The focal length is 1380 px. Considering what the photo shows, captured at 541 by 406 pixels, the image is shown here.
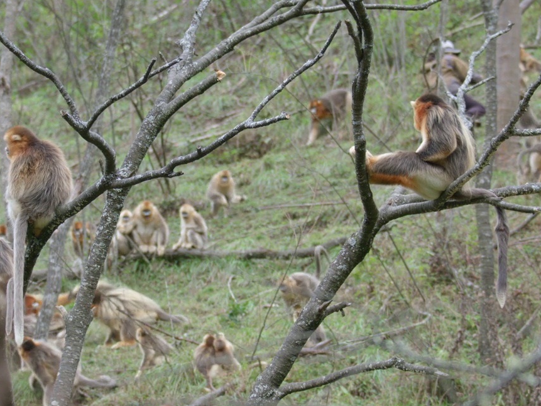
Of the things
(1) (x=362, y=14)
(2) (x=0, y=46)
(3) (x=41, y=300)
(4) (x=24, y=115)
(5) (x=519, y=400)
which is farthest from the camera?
(4) (x=24, y=115)

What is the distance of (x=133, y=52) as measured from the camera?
22.1 m

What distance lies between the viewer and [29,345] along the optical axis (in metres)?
13.6

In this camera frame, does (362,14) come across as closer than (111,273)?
Yes

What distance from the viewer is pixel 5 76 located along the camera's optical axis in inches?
564

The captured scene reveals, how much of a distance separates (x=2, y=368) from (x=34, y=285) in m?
11.2

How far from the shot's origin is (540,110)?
2270 cm

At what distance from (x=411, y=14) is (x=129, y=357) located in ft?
36.2

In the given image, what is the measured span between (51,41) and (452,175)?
19.0m

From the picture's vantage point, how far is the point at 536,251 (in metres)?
16.0

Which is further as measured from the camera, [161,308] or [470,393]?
[161,308]

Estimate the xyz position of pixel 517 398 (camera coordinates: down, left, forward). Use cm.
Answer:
(169, -214, 1202)

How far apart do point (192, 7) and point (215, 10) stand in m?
0.61

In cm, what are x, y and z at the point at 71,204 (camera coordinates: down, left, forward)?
(1, 98, 673)

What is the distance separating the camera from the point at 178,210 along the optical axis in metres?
23.4

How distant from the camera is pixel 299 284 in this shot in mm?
15425

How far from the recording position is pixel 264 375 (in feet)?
23.4

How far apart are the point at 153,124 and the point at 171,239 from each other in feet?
48.4

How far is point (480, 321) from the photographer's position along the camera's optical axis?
12642 mm

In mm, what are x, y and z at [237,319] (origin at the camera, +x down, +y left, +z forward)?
(1354, 387, 15970)

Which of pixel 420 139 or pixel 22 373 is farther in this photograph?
pixel 420 139

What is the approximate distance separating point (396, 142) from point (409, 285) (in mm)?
6306

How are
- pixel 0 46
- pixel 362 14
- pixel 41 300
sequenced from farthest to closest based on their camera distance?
pixel 0 46
pixel 41 300
pixel 362 14
